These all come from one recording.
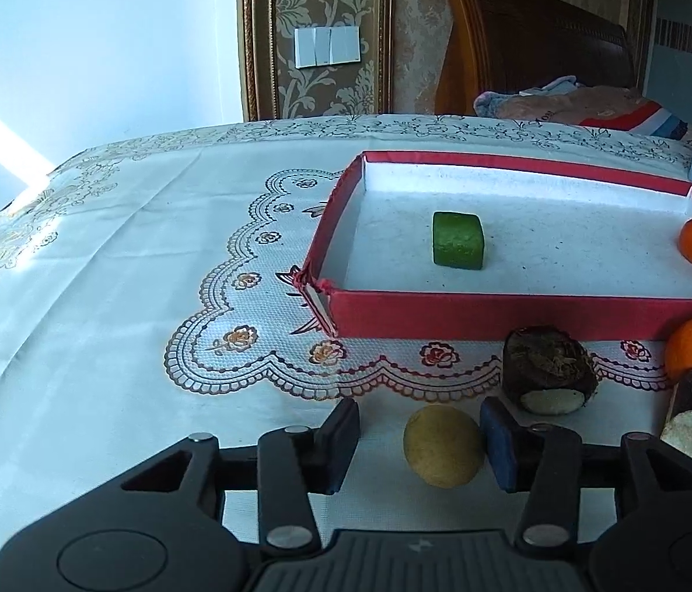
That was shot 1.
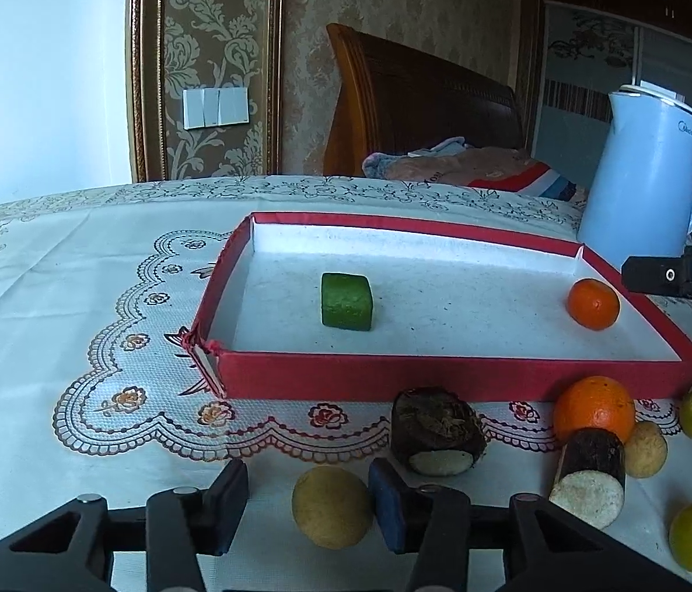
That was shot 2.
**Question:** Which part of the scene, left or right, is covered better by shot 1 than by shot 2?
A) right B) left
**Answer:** B)

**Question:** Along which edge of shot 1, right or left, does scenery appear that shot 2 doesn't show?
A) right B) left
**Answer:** B)

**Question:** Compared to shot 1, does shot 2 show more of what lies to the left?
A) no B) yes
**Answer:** A)

